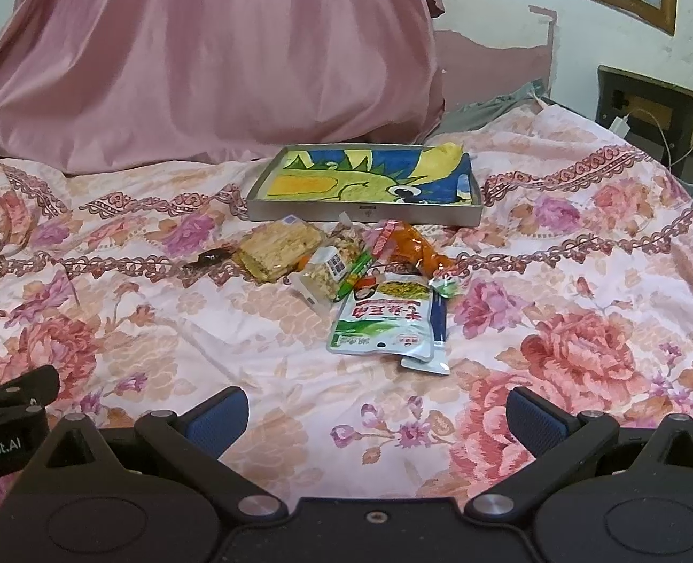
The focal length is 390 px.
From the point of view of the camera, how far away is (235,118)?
839 mm

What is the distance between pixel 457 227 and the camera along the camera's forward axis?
57.8 centimetres

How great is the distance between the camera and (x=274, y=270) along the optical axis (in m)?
0.47

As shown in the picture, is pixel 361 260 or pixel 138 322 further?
pixel 361 260

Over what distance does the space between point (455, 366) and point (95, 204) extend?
641 mm

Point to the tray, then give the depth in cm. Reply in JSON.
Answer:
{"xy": [366, 212], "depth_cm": 57.0}

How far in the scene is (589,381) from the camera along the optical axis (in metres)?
0.33

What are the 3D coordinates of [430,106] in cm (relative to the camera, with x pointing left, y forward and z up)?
(-18.2, 82.4, 39.4)

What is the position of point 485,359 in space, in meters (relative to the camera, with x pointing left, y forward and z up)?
(-0.133, 0.362, -0.075)

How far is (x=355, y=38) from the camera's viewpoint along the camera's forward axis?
76.8 centimetres

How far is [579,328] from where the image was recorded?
0.37 metres

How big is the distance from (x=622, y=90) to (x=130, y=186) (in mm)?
1292

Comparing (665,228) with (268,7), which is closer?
(665,228)

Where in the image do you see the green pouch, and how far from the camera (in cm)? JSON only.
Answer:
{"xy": [388, 318], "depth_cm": 38.7}

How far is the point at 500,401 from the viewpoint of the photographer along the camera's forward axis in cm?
32.2

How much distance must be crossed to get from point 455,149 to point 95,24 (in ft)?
2.56

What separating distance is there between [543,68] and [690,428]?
120.0cm

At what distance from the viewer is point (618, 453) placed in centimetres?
6.9

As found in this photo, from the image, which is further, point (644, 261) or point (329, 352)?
point (644, 261)
